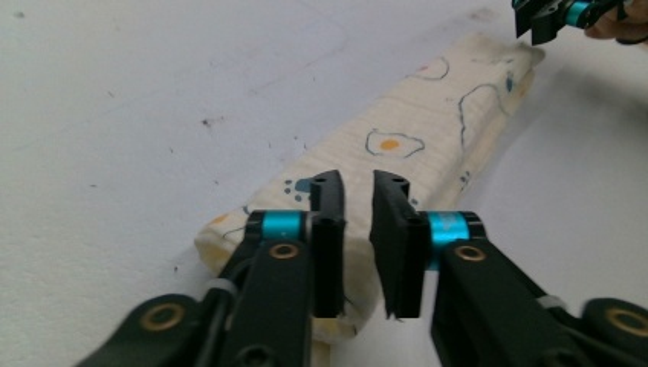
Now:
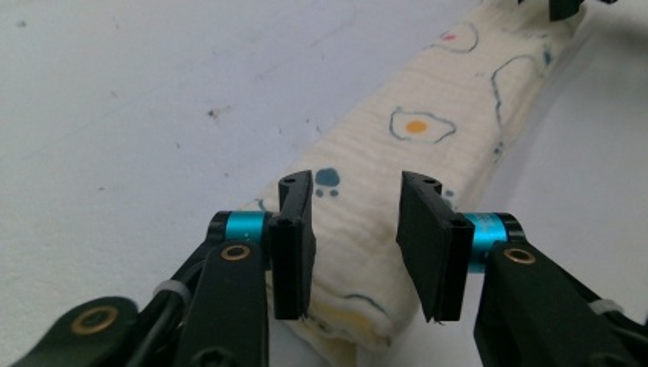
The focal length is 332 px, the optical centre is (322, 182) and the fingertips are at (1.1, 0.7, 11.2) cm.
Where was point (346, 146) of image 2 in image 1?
[324, 160]
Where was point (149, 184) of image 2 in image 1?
[140, 185]
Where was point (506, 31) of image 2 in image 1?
[475, 61]
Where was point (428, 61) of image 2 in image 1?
[403, 89]
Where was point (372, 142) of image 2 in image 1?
[348, 157]
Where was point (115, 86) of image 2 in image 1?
[112, 87]
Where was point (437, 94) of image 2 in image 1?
[410, 117]
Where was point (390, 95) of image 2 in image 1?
[368, 119]
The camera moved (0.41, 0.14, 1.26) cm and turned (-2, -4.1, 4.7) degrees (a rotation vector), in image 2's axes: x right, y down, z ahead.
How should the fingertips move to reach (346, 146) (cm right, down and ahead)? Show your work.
Same point in image 1: (324, 160)
Lens distortion: small
With the camera's turn undone = (324, 160) rotated by (2, 4.1, -4.7) degrees = (346, 147)
Parallax in y = 147 - 146 = 1 px, too small to triangulate
Depth ≈ 15.0 cm
Right of the camera = (x - centre x) · depth / focal length = (346 - 322) · 15.0 / 332 = 1.1 cm
Down from the camera = (y - centre y) · depth / focal length = (146 - 182) · 15.0 / 332 = -1.6 cm
Offset = (right, down, depth) - fingertips = (1.1, -1.6, 15.0) - (1.1, 0.7, 11.2) = (0.0, -2.3, 3.8) cm
If I closed now, would that point be between the fingertips? no
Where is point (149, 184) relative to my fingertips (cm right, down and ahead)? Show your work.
Same point in image 1: (140, 185)
Lens distortion: small
With the camera's turn undone = (140, 185) rotated by (2, 4.1, -4.7) degrees = (170, 187)
Parallax in x = 170 - 149 = 21 px
Pixels from centre = 170 - 322 = -152 px
Depth = (focal length · move right - pixels from centre · move ahead) / parallax = (332 · 0.41 - (-152) · 1.26) / 21 = (136.12 - (-191.52)) / 21 = 327.64 / 21 = 15.6 cm
Right of the camera = (x - centre x) · depth / focal length = (149 - 322) · 15.6 / 332 = -8.1 cm
Down from the camera = (y - centre y) · depth / focal length = (184 - 182) · 15.6 / 332 = 0.1 cm
Offset = (right, down, depth) - fingertips = (-8.1, 0.1, 15.6) - (1.1, 0.7, 11.2) = (-9.2, -0.6, 4.4) cm
If I closed now, would that point be between the fingertips? no
